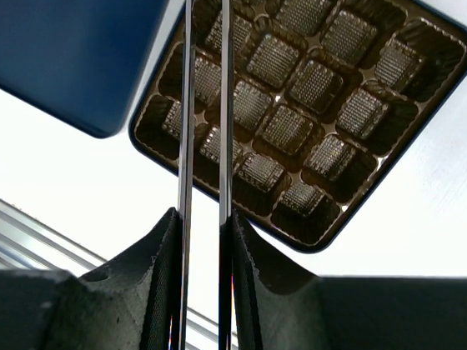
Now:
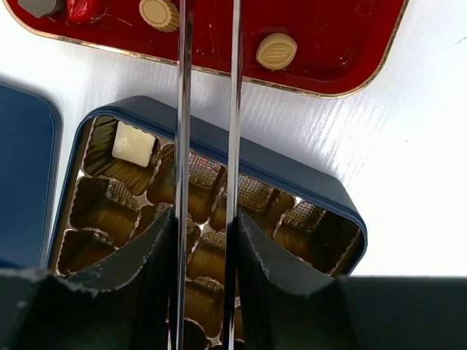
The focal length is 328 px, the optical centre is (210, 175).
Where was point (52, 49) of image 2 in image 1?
out of view
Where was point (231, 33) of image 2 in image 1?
out of view
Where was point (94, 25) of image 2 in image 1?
out of view
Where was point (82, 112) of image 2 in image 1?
out of view
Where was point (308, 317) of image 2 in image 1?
on the gripper
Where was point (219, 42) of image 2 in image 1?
out of view
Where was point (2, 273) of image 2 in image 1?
on the gripper
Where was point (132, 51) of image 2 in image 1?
out of view
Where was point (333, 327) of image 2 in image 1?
on the gripper
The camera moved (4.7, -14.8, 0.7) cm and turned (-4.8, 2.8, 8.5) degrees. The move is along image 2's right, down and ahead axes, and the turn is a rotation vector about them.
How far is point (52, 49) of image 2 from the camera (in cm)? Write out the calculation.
In image 1: out of view, so can't triangulate
Depth: about 22.9 cm
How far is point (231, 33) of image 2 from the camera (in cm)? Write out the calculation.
In image 1: out of view, so can't triangulate
Depth: about 20.8 cm
